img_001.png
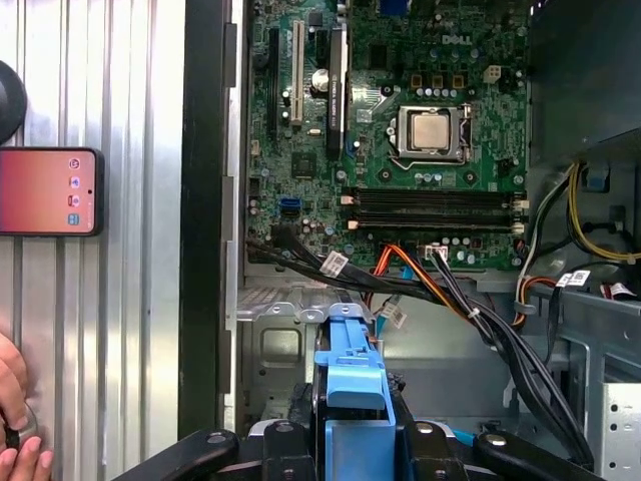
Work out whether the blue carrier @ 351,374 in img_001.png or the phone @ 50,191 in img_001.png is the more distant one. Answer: the phone
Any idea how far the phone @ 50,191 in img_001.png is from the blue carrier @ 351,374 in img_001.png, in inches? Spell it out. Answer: fourteen inches
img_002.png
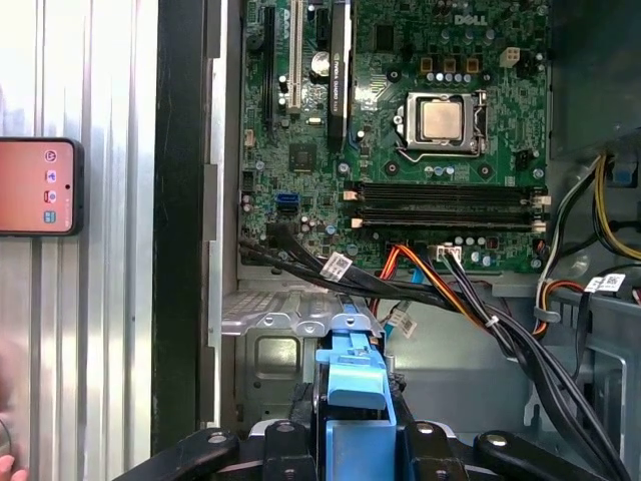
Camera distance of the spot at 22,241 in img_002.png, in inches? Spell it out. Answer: thirteen inches
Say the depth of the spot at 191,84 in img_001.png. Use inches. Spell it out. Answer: seven inches
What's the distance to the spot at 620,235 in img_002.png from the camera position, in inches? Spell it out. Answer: thirteen inches
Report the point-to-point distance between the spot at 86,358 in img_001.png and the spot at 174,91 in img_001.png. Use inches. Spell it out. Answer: ten inches
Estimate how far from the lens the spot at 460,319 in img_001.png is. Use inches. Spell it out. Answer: fourteen inches
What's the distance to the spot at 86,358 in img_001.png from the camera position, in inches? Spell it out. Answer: fourteen inches
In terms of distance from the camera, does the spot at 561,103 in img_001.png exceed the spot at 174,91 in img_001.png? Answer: no
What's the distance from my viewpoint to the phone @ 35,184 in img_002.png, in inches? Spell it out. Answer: twelve inches
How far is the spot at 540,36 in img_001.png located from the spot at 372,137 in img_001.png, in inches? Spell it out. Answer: seven inches
